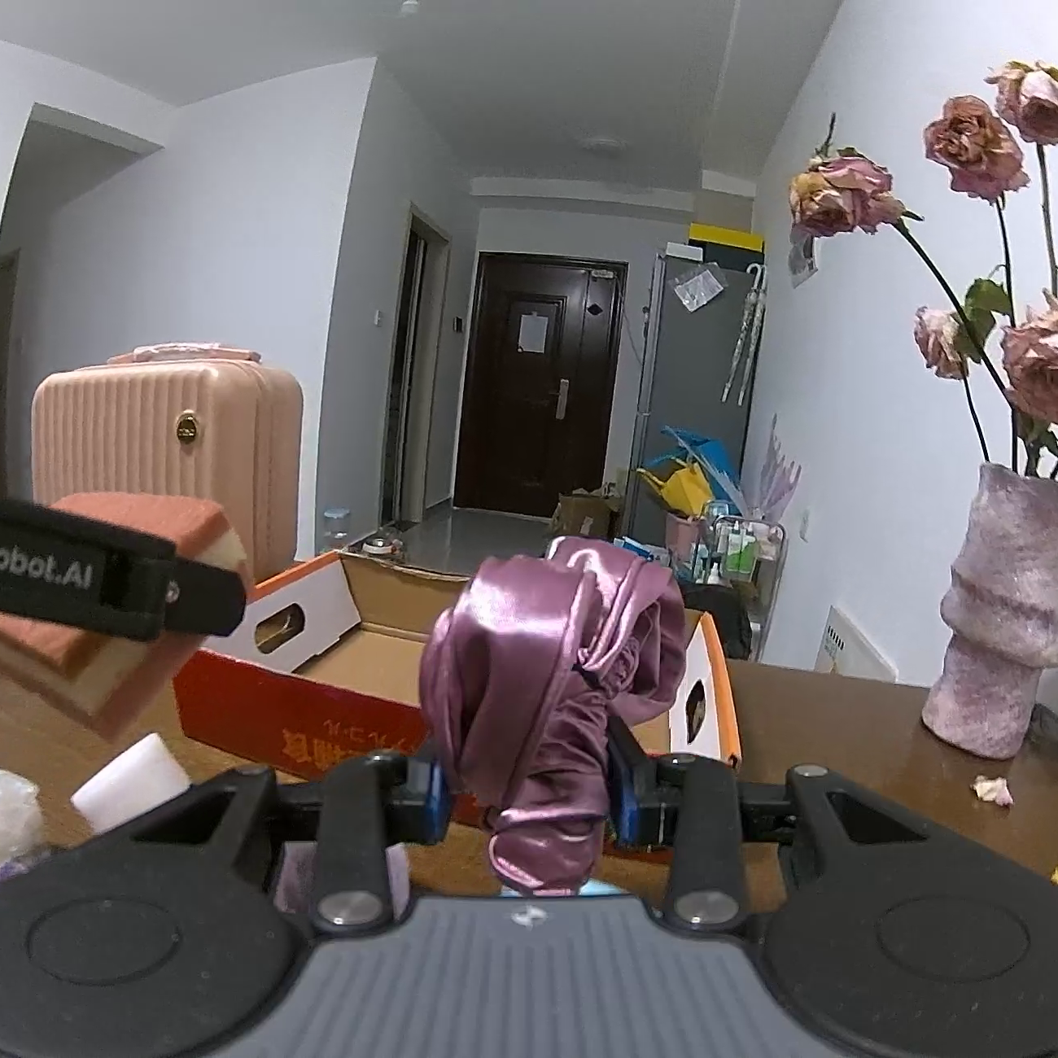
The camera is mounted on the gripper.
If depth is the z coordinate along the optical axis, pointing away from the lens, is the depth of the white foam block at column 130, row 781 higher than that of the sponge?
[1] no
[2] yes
2
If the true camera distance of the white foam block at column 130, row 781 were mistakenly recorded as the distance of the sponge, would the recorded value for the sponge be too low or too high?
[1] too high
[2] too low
1
